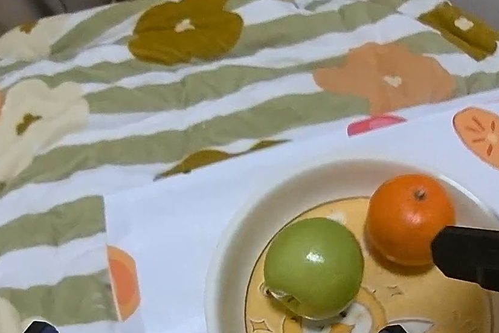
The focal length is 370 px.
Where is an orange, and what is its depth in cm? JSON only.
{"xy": [409, 219], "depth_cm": 18.9}
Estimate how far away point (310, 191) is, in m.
0.243
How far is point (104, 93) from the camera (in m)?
0.656
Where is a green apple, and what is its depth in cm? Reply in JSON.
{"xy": [313, 268], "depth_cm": 18.0}
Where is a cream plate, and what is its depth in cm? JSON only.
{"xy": [227, 274], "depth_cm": 20.9}
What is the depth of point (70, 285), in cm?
47.5
